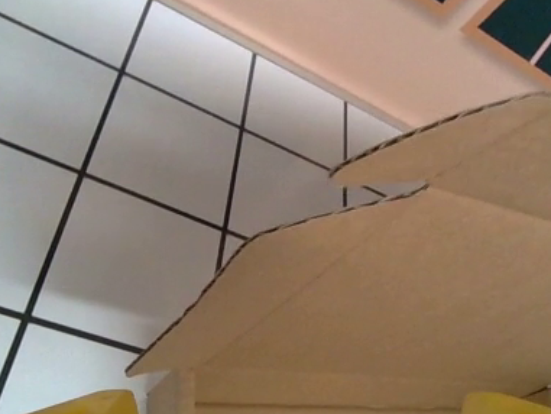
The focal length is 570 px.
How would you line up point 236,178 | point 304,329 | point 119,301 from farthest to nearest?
point 236,178 → point 119,301 → point 304,329

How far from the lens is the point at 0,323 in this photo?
289 millimetres

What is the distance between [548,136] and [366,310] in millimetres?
116

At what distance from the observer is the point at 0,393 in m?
0.273

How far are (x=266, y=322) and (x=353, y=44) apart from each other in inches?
15.07

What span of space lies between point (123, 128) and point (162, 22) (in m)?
0.127

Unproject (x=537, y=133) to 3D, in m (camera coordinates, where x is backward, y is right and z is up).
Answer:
(-0.133, 0.062, 0.017)

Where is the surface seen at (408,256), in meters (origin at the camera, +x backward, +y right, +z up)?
(-0.190, 0.045, -0.017)

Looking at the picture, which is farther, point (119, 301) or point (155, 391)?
point (119, 301)

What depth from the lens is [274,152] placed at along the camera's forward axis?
18.16 inches

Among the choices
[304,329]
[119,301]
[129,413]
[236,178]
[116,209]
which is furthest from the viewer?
[236,178]

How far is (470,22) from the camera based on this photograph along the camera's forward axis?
20.46 inches

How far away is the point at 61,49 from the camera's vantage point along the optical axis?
403 mm

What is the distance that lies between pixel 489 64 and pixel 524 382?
1.029 feet

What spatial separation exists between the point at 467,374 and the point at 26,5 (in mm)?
386

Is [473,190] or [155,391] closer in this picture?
[473,190]

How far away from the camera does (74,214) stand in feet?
1.121

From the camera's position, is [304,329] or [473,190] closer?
[473,190]

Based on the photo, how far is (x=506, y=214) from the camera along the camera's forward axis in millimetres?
171

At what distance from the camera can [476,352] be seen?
0.986 feet

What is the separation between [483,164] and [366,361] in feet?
0.564

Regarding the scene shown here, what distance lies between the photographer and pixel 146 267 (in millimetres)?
348

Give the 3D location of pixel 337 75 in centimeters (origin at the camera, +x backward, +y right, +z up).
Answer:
(-57.2, 6.3, 13.1)
